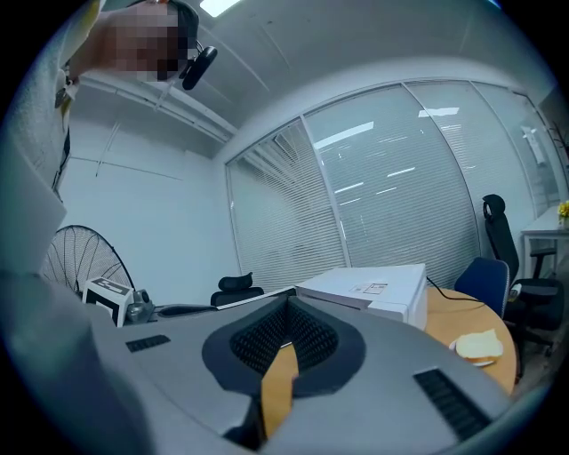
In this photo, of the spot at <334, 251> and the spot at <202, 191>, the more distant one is the spot at <202, 191>.
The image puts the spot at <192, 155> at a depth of 153 cm.
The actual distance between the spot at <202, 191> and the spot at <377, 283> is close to 194 cm.
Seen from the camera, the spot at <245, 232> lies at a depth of 145 cm.
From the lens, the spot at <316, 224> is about 109 cm away.
